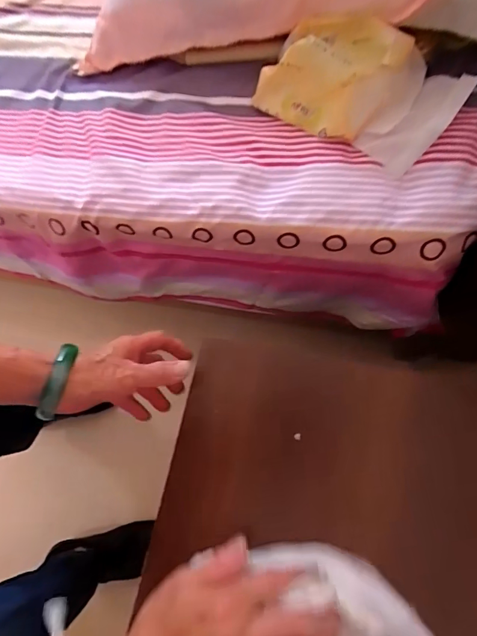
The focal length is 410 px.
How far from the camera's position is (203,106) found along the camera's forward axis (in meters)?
0.44

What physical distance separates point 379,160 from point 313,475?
32.9 cm

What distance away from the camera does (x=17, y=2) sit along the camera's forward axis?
1.818 feet

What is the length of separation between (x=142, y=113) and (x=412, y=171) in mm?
291

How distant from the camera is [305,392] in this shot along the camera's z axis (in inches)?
16.93

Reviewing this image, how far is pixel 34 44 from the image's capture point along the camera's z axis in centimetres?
52.8

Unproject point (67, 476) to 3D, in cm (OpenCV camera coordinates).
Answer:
(-41.1, 37.9, 100.0)

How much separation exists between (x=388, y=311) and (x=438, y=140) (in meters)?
0.18

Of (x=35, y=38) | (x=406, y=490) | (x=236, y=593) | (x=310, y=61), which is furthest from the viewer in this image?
(x=35, y=38)

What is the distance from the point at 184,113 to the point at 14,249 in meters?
0.30

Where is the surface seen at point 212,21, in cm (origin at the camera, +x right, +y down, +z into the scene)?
(-2.9, -33.2, 46.2)

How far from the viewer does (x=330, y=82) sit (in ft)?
1.26

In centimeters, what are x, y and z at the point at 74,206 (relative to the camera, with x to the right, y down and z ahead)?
(-17.5, -11.9, 44.2)

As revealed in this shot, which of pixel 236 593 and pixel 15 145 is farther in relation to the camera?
pixel 15 145

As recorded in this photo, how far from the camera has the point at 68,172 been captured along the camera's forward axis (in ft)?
1.51

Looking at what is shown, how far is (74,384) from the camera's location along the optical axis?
330 millimetres

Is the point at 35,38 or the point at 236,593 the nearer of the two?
the point at 236,593

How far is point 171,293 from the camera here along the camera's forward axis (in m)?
0.59

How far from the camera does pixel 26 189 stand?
1.524 ft

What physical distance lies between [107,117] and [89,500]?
888 millimetres

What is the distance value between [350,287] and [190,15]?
342 millimetres

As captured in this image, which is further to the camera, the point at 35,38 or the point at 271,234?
the point at 35,38

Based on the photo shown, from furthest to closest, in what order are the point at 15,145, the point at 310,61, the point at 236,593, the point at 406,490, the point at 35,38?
the point at 35,38
the point at 15,145
the point at 406,490
the point at 310,61
the point at 236,593
